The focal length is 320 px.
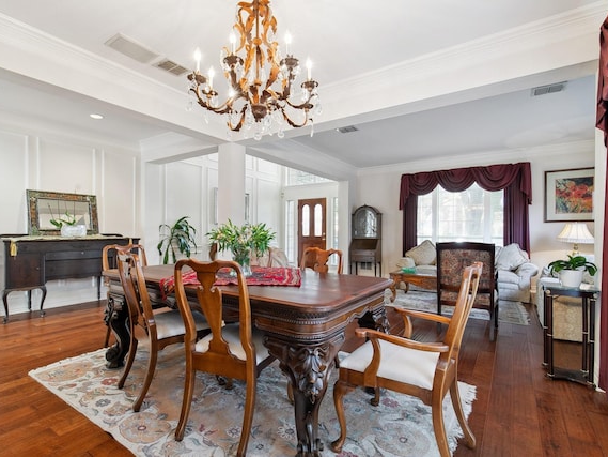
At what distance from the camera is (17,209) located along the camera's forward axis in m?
4.19

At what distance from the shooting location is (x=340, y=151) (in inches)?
240

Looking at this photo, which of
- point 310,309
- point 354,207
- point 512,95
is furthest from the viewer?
point 354,207

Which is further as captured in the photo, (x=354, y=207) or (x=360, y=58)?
(x=354, y=207)

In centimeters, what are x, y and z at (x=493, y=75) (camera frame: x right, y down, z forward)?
(149, -121, 257)

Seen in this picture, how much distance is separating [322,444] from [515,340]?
108 inches

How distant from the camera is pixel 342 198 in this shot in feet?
24.2

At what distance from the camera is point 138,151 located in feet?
18.1

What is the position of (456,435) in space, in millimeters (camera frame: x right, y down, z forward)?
(842, 1140, 1786)

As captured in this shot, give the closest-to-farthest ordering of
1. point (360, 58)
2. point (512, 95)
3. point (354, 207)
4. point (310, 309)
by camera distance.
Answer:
point (310, 309), point (360, 58), point (512, 95), point (354, 207)

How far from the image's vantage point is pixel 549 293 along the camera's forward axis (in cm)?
254

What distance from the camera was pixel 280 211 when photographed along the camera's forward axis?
29.3 feet

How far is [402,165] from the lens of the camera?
7186 millimetres

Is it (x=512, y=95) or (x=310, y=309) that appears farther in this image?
(x=512, y=95)

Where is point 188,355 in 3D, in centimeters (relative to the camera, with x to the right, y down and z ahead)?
(-65, 71, 176)

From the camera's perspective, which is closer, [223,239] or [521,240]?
[223,239]

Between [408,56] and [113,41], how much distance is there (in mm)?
2436

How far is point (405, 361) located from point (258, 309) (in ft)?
2.64

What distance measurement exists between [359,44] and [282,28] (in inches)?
25.1

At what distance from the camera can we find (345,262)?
24.0 ft

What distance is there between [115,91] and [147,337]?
7.51 feet

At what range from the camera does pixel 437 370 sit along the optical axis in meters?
1.46

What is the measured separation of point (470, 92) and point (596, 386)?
2404mm
